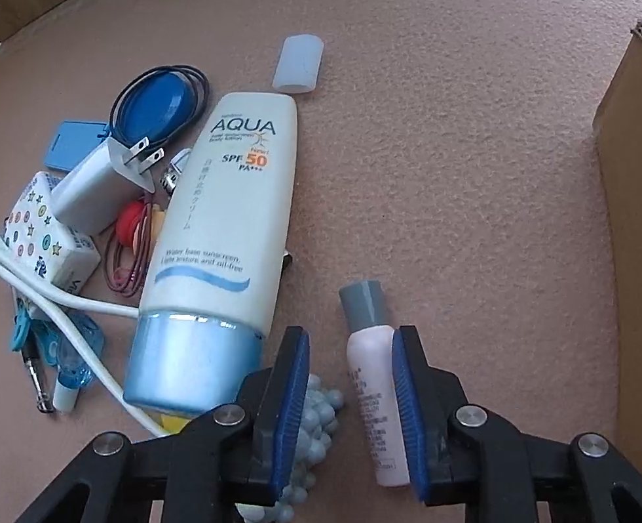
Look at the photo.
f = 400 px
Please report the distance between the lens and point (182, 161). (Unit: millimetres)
~181 millimetres.
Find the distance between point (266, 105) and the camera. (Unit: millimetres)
~161 millimetres.
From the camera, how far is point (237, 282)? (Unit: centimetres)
~12.9 centimetres.
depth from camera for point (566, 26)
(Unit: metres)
~0.149 metres.
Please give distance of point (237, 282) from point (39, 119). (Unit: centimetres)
~27.4 centimetres.
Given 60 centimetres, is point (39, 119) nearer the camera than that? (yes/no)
Yes.
